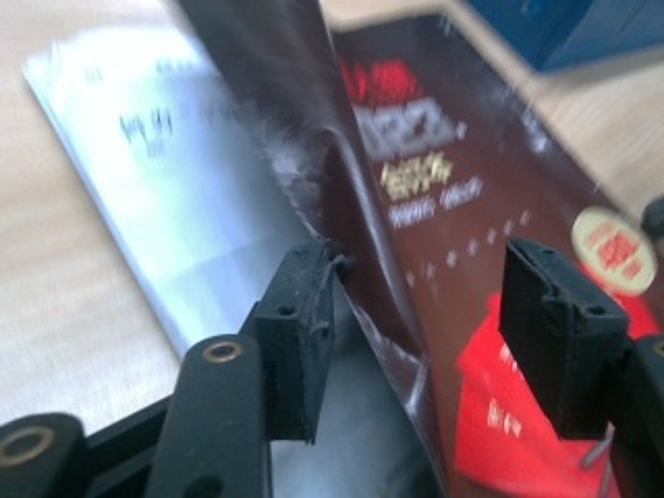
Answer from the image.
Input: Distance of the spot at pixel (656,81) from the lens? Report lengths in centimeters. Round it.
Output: About 31 cm.
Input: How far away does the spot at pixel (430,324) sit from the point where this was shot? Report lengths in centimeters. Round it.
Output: About 15 cm.
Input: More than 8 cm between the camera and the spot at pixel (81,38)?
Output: Yep.
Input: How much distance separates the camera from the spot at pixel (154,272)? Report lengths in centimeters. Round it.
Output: About 14 cm.
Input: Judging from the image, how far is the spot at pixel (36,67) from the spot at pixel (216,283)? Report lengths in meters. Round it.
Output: About 0.10 m.
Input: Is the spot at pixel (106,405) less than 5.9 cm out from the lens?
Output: Nope.
